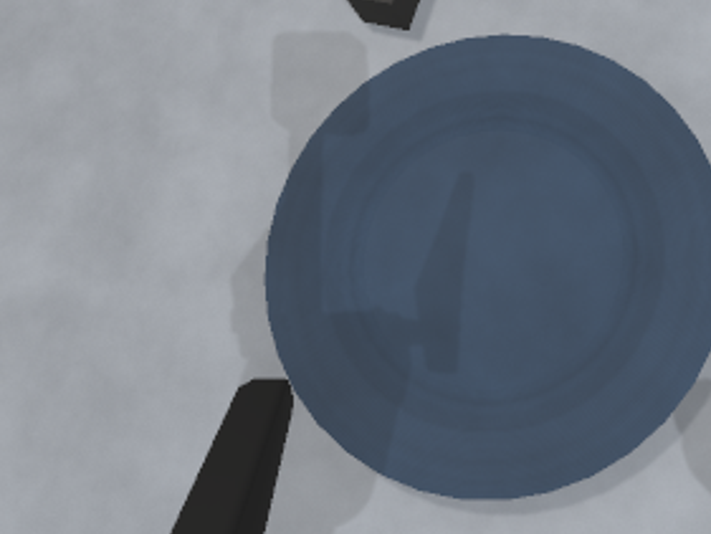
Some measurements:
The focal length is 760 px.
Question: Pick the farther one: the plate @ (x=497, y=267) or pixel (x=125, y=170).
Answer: pixel (x=125, y=170)

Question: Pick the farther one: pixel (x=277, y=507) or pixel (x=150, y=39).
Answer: pixel (x=150, y=39)

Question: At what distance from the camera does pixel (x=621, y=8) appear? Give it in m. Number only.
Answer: 0.395

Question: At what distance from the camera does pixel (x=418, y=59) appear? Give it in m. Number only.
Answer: 0.416

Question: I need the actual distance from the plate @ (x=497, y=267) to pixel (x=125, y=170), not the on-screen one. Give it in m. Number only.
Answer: 0.241

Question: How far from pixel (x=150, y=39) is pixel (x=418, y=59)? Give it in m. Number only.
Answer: 0.189

